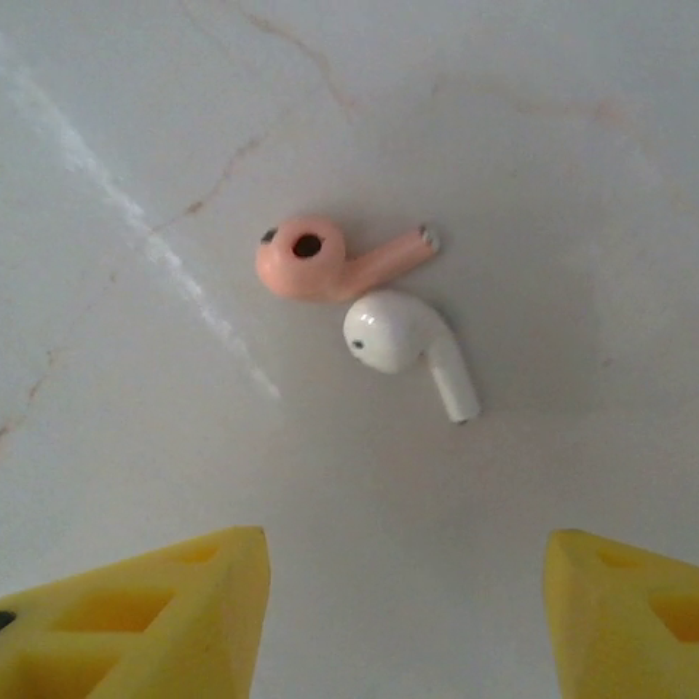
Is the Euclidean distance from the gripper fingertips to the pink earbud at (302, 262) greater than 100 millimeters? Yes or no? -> No
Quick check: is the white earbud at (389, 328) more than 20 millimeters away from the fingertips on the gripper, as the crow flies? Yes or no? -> Yes
